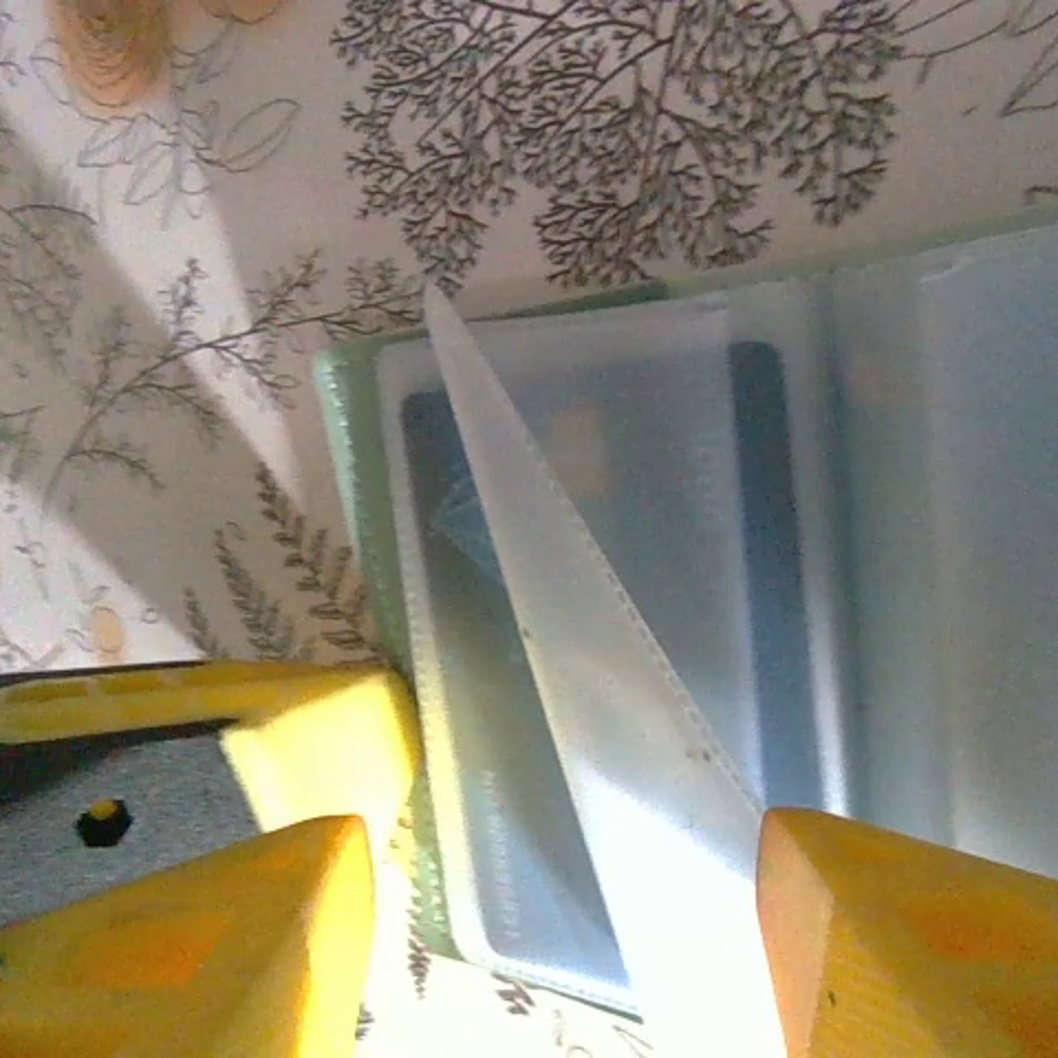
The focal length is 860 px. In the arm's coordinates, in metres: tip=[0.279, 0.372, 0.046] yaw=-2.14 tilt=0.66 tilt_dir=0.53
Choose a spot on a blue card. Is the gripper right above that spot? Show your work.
Blue card: pixel (503, 750)
Where the gripper would land: (662, 779)
Offset right in the image: about -0.028 m
Offset up in the image: about -0.003 m
Image right, in the arm's axes = (cos(yaw), sin(yaw)) = (cos(-2.14), sin(-2.14)) = (-0.539, -0.842)
Image up, in the arm's axes = (-sin(yaw), cos(yaw)) = (0.842, -0.539)
Move = offset right * image right + offset up * image up = -0.028 * (-0.539, -0.842) + (-0.003) * (0.842, -0.539) = (0.013, 0.025) m
Goal = tip + move = (0.279, 0.372) + (0.013, 0.025) = (0.292, 0.397) m
Distance to move = sqrt(0.013^2 + 0.025^2) = 0.028 m
Lined up (within 0.02 m)? 0.028 >= 0.02, so no
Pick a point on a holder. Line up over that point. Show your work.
Holder: pixel (347, 505)
Where the gripper would land: (662, 779)
Offset right in the image: about -0.064 m
Offset up in the image: about 0.031 m
Image right, in the arm's axes = (cos(yaw), sin(yaw)) = (cos(-2.14), sin(-2.14)) = (-0.539, -0.842)
Image up, in the arm's axes = (-sin(yaw), cos(yaw)) = (0.842, -0.539)
Move = offset right * image right + offset up * image up = -0.064 * (-0.539, -0.842) + 0.031 * (0.842, -0.539) = (0.061, 0.037) m
Goal = tip + move = (0.279, 0.372) + (0.061, 0.037) = (0.340, 0.409) m
Distance to move = sqrt(0.061^2 + 0.037^2) = 0.071 m
Lined up already (within 0.02 m)? 0.071 >= 0.02, so no
